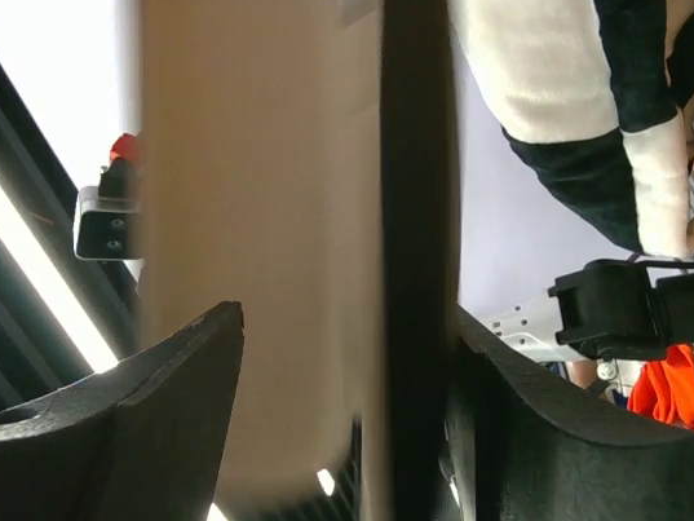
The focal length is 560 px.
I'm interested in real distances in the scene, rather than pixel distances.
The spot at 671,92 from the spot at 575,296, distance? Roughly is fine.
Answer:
205 millimetres
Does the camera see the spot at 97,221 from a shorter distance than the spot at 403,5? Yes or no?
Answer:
no
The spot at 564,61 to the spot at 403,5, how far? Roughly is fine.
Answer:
350 millimetres
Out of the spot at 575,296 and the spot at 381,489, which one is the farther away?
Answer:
the spot at 575,296
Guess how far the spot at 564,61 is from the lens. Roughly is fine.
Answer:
379 millimetres
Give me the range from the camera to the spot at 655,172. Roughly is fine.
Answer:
409 millimetres
